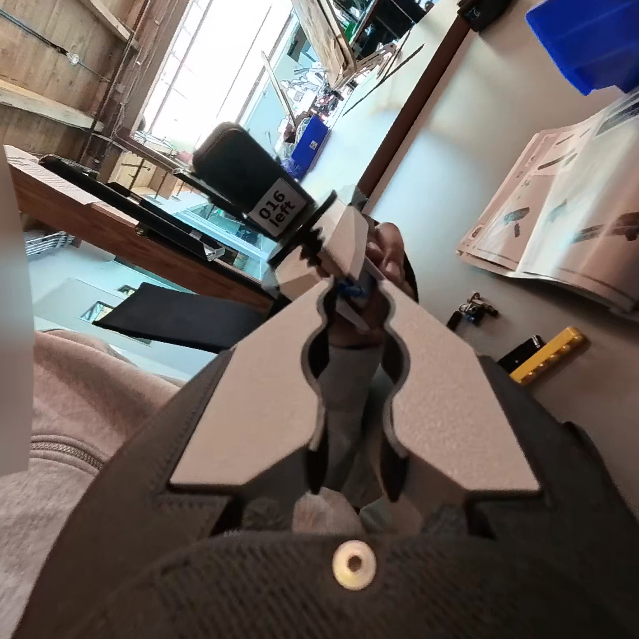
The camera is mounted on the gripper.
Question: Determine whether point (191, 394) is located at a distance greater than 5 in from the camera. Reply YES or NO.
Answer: NO.

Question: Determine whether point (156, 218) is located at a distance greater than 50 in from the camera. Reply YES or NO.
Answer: NO.

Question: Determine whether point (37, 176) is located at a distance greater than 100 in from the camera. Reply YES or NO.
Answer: NO.

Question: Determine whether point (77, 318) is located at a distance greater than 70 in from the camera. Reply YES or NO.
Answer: YES.

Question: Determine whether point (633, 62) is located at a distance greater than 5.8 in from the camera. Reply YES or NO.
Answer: YES.

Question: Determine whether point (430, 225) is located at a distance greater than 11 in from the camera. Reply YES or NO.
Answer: YES.

